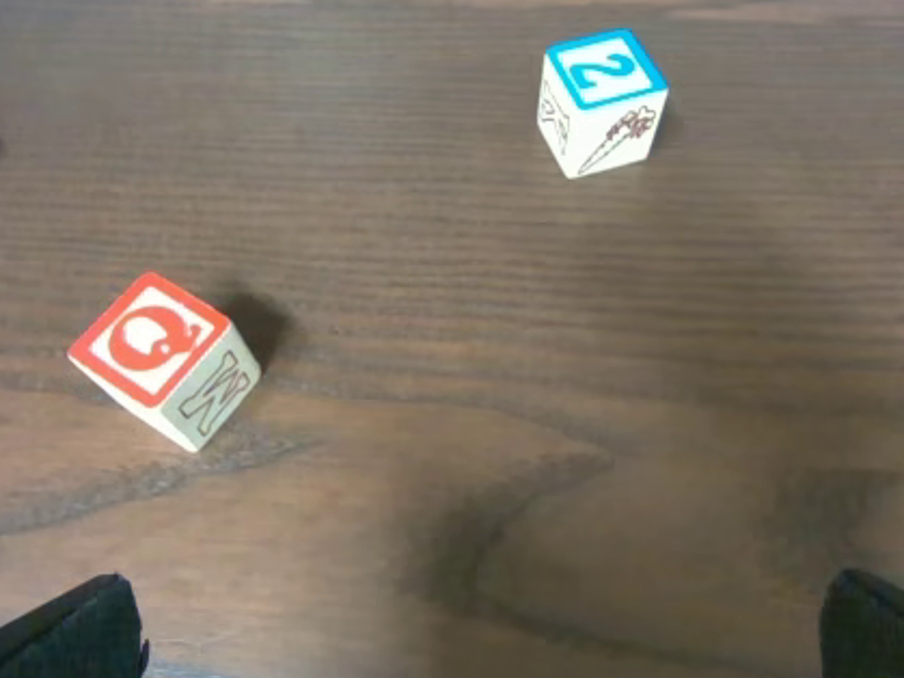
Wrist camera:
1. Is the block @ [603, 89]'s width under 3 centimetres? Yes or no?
No
